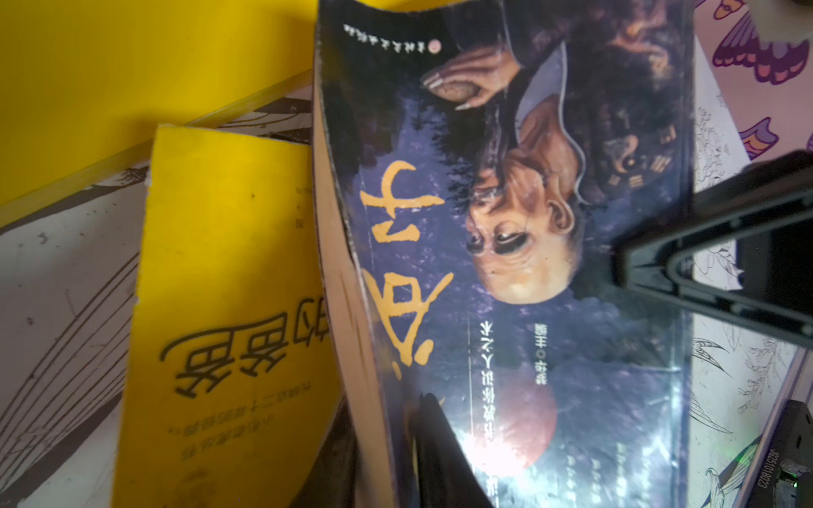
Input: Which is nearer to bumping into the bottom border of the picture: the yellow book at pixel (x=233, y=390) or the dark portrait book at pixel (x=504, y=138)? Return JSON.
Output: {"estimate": "the yellow book"}
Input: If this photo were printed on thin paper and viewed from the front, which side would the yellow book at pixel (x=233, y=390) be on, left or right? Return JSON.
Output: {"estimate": "left"}
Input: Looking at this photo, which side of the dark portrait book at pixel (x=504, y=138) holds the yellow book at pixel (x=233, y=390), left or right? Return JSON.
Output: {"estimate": "left"}
